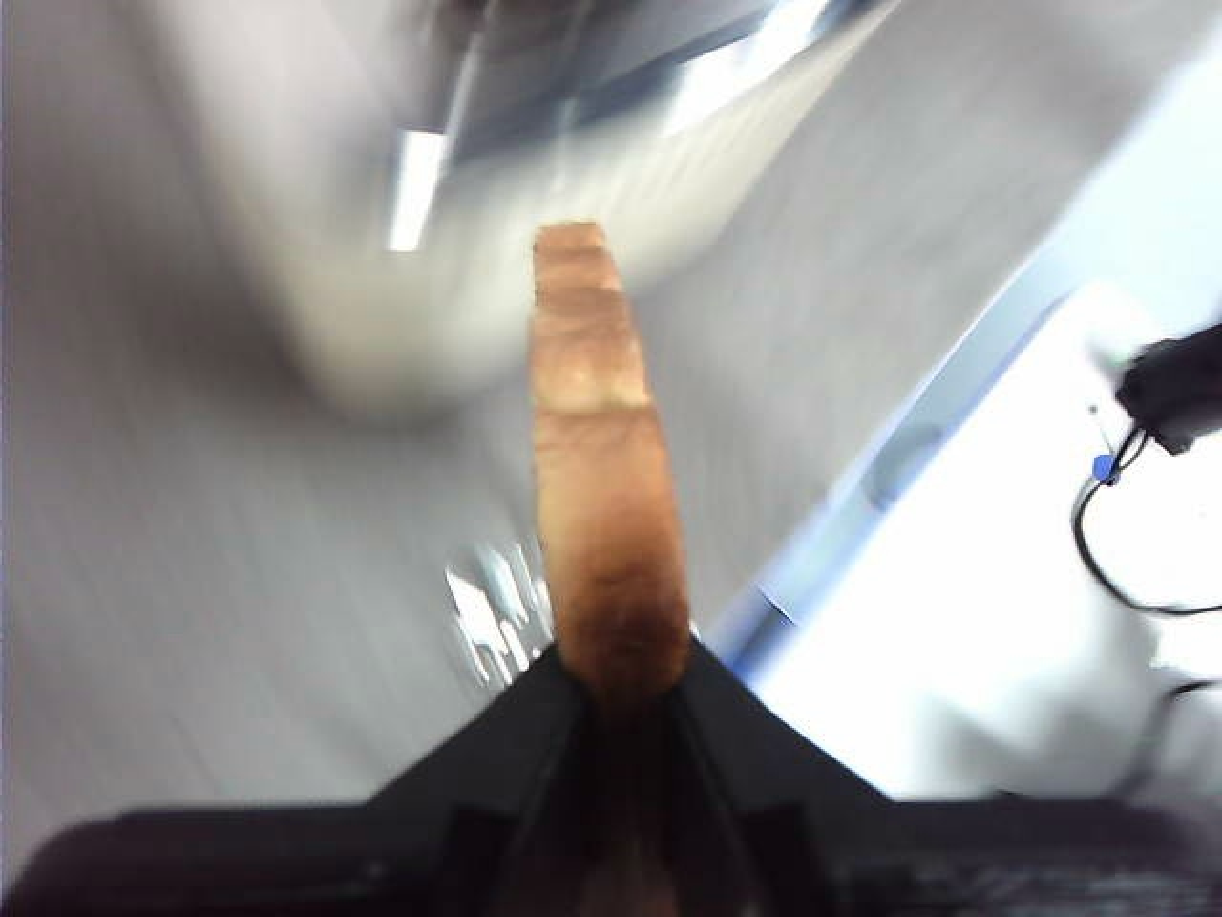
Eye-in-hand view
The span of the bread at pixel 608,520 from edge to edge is 1.6 centimeters.
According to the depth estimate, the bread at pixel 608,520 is 9.8 centimeters from the camera.
